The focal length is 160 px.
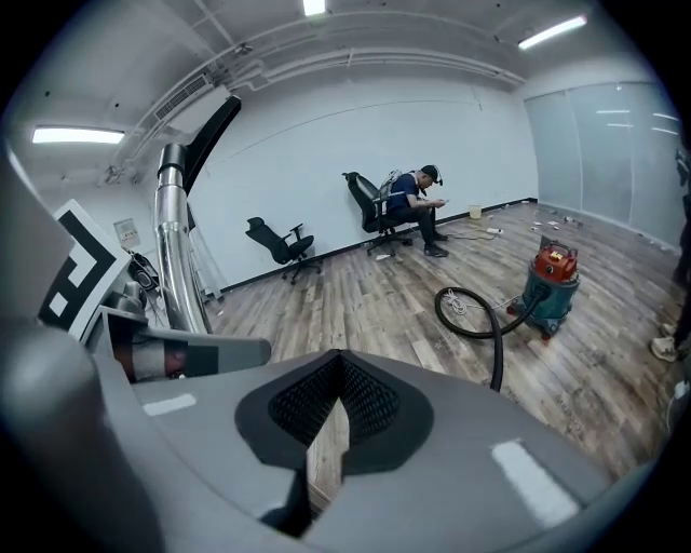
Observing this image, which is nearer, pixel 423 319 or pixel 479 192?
pixel 423 319

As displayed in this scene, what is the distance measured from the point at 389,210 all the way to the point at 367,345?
1541 millimetres

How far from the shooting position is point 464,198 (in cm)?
242.8

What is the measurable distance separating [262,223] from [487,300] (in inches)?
113.13

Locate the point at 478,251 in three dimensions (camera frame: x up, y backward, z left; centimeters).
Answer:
(22.6, -149.0, -150.1)

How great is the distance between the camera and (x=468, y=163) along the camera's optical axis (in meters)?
2.150

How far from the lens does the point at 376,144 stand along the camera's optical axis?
2.066m

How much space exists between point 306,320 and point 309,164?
216.0cm

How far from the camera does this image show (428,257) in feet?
5.687

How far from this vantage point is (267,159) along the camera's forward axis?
81.18 inches

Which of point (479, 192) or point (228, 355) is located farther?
point (479, 192)

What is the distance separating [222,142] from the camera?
1844 mm

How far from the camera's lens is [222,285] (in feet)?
9.292

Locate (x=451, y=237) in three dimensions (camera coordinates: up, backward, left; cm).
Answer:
(48.2, -200.9, -152.3)

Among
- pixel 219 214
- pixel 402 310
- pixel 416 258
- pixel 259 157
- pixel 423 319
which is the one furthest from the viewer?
pixel 219 214

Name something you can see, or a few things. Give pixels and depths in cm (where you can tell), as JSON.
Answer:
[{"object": "chair", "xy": [364, 199], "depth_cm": 197.4}, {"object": "vacuum cleaner", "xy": [551, 277]}]

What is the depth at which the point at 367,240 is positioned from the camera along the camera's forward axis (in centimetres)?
268.6

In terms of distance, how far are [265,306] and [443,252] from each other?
7.142 ft
